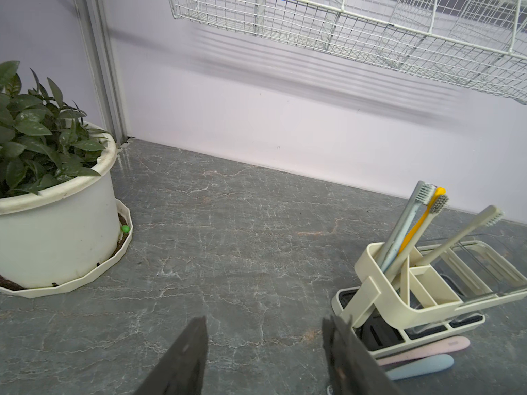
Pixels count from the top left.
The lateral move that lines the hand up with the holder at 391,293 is 13.1 centimetres to the right.
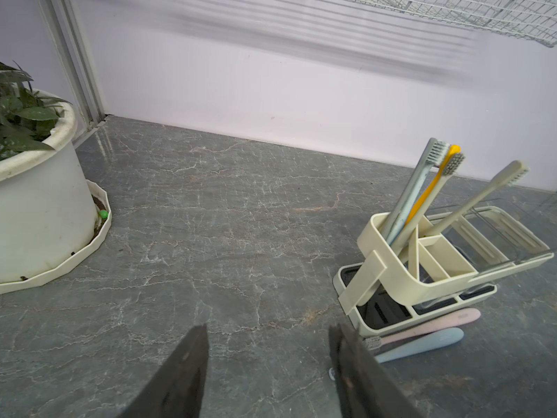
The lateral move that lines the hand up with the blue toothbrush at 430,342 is 19.3 centimetres to the right.
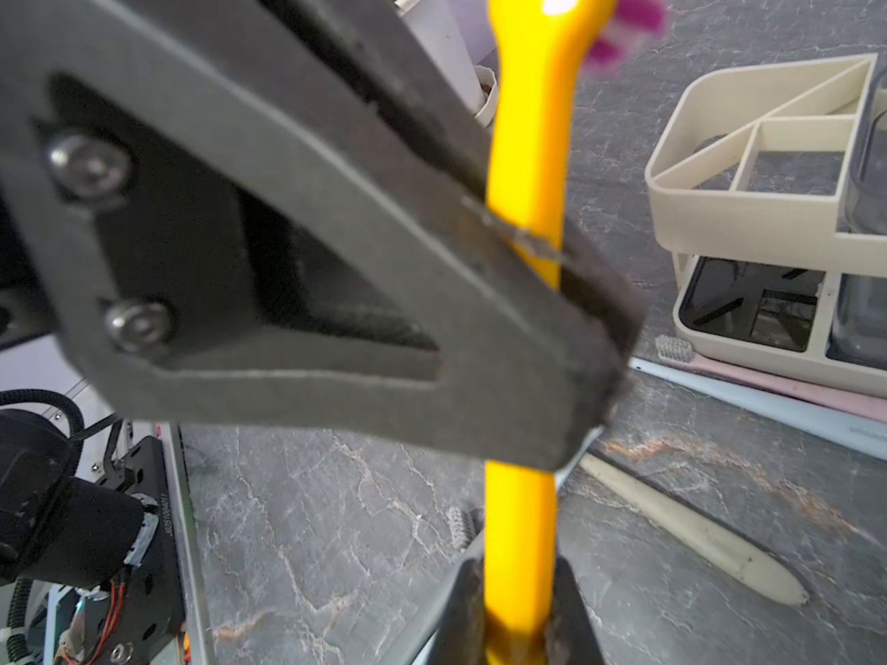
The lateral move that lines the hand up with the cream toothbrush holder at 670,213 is 6.7 centimetres to the right.
